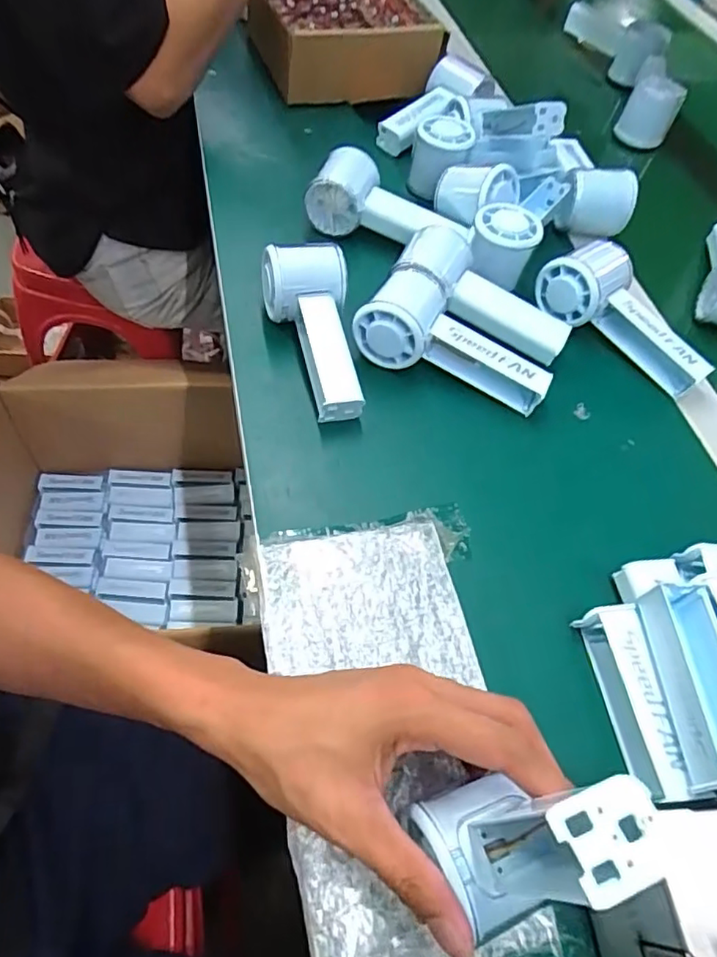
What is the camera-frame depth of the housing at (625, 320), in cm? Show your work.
Opposite edges: (547, 262), (711, 373)
Physical size across the line of sight ≈ 16.5 cm
Size in pixels = √((711 − 547)² + (373 − 262)²) = 198 px
Focal length ≈ 590 px
Depth = focal length × physical size ÷ size in pixels = 590 × 16.5 ÷ 198 = 49.2 cm
